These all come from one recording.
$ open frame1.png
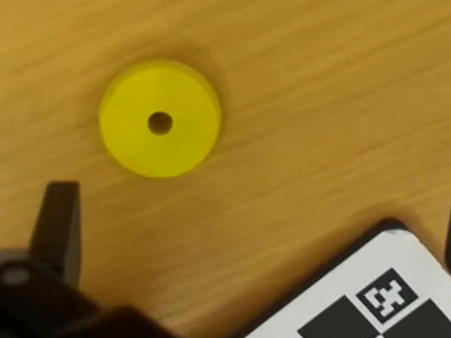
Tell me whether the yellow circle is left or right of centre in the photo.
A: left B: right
A
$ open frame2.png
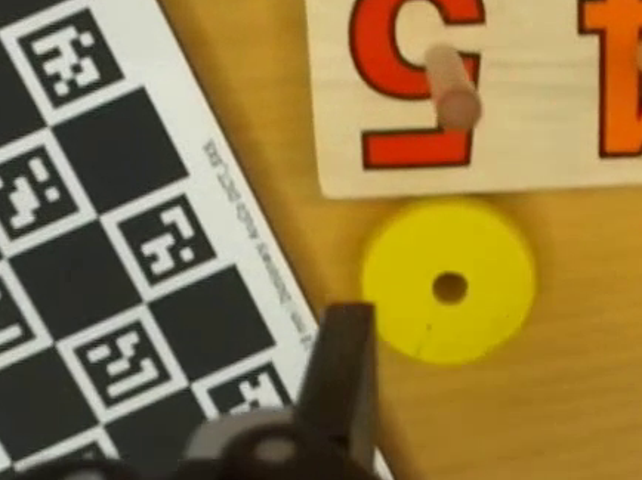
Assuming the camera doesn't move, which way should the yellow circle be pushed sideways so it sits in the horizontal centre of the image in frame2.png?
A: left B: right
A
